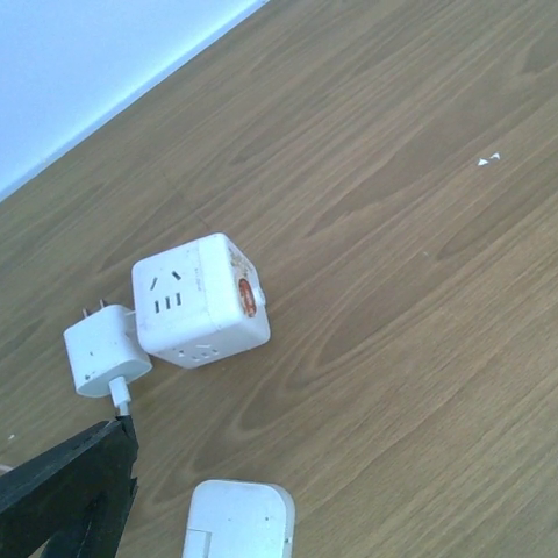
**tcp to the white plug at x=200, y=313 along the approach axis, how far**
0.136 metres along the approach axis.

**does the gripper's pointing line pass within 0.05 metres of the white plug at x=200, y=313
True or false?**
false

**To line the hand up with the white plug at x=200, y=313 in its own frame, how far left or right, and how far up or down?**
It's 0.074 metres to the left and 0.044 metres down in the gripper's frame.

